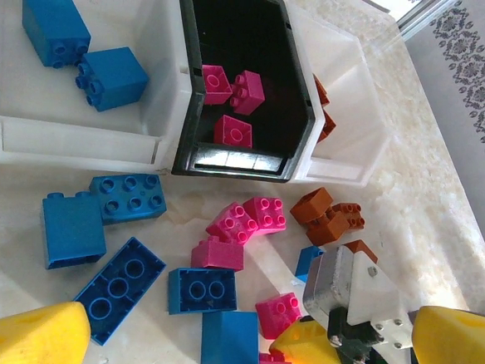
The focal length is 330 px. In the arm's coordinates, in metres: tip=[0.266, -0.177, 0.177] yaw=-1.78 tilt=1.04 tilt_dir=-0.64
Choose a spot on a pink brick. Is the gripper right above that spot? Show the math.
Pink brick: at (278, 312)
Where the gripper would land: (108, 340)
Error right in the image ≈ 0.125 m
Error up in the image ≈ 0.026 m
Image right, in the arm's axes = (cos(yaw), sin(yaw)) = (cos(-1.78), sin(-1.78)) = (-0.208, -0.978)
Image up, in the arm's axes = (-sin(yaw), cos(yaw)) = (0.978, -0.208)
Move = error right × image right + error up × image up = 0.125 × (-0.208, -0.978) + 0.026 × (0.978, -0.208) = (-0.001, -0.128) m
Goal = tip + move = (0.266, -0.177) + (-0.001, -0.128) = (0.265, -0.305) m
Length of the move = √((-0.001)² + (-0.128)²) = 0.128 m
Lined up (within 0.02 m)? 0.128 ≥ 0.02, so no
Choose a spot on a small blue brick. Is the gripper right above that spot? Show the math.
Small blue brick: at (75, 241)
Where the gripper would land: (108, 340)
Error right in the image ≈ -0.036 m
Error up in the image ≈ 0.054 m
Image right, in the arm's axes = (cos(yaw), sin(yaw)) = (cos(-1.78), sin(-1.78)) = (-0.208, -0.978)
Image up, in the arm's axes = (-sin(yaw), cos(yaw)) = (0.978, -0.208)
Move = error right × image right + error up × image up = -0.036 × (-0.208, -0.978) + 0.054 × (0.978, -0.208) = (0.060, 0.024) m
Goal = tip + move = (0.266, -0.177) + (0.060, 0.024) = (0.326, -0.153) m
Length of the move = √(0.060² + 0.024²) = 0.065 m
Lined up (within 0.02 m)? 0.065 ≥ 0.02, so no
